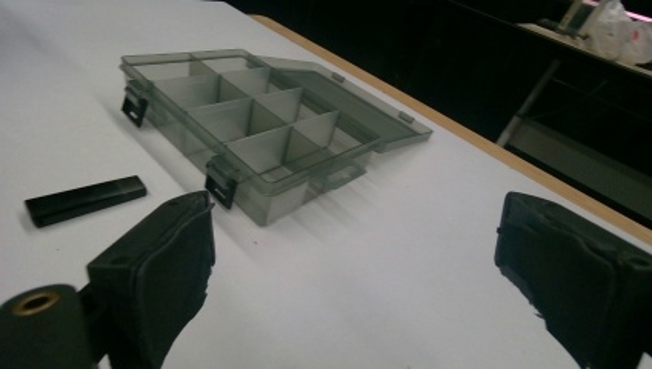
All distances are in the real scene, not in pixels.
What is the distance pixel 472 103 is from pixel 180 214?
5.845 ft

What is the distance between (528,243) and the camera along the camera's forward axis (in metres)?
0.08

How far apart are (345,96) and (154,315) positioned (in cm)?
40.5

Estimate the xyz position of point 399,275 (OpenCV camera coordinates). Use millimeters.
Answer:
(51, 63, 231)

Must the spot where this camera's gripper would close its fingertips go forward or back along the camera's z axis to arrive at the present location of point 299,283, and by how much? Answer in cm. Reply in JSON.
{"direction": "forward", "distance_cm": 9.2}

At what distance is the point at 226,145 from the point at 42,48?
0.28 meters

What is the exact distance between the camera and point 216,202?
0.24 meters

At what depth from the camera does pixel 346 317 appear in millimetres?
195

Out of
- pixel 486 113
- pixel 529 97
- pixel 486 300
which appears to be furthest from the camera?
pixel 486 113

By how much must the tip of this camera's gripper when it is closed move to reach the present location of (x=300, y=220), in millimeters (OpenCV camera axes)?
(-27, 20, 133)

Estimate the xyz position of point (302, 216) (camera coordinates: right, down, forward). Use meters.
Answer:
(-0.017, 0.024, 0.250)

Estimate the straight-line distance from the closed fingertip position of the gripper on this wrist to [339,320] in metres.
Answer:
0.11

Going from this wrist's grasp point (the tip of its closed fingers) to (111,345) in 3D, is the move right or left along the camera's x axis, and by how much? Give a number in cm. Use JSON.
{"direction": "left", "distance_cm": 4.8}

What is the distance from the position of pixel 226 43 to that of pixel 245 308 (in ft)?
1.38

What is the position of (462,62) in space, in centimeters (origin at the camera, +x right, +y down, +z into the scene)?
(64.0, -57.1, 155.8)

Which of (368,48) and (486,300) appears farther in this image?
(368,48)

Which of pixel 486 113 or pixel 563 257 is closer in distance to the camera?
pixel 563 257

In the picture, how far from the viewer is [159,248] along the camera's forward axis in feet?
0.21

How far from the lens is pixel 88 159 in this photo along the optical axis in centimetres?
23.8

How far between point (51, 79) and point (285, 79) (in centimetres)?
21.3

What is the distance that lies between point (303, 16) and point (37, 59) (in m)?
1.45

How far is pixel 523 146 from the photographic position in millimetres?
1566

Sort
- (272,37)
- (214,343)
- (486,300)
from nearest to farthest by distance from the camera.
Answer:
(214,343)
(486,300)
(272,37)

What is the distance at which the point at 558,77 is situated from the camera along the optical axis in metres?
1.41

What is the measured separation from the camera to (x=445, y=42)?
153.4 cm

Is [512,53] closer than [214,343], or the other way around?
[214,343]

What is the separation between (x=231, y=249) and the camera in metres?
0.21
